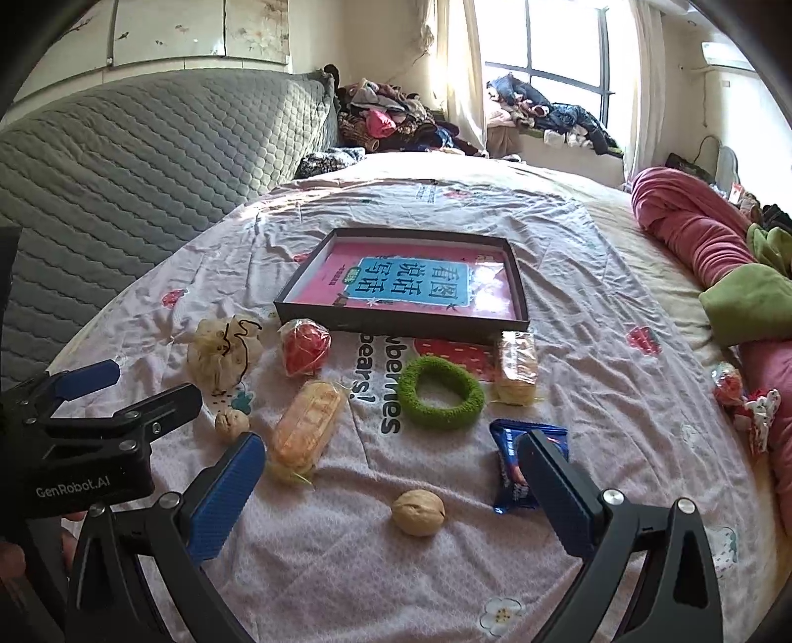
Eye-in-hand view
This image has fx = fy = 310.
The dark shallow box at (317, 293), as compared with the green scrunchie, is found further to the left in the image.
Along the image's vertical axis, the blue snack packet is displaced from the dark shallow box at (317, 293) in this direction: down.
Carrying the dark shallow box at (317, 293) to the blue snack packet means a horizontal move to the right in the frame.
